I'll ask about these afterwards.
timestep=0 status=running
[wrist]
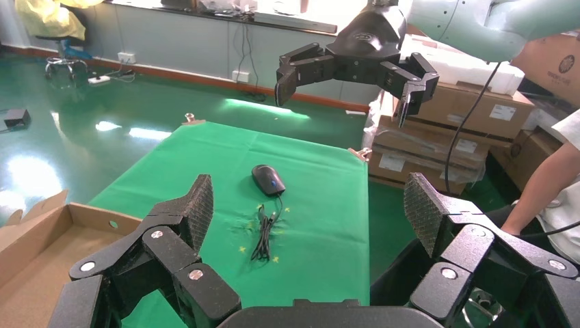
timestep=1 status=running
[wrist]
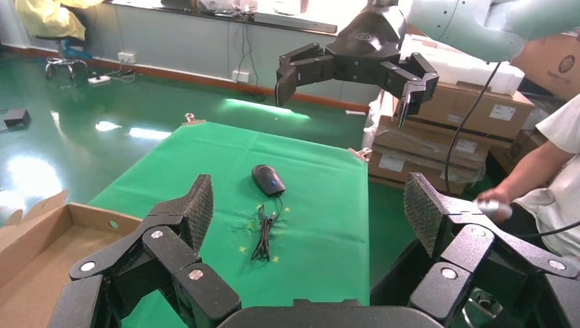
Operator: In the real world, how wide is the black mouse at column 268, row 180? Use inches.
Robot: roughly 2.4 inches
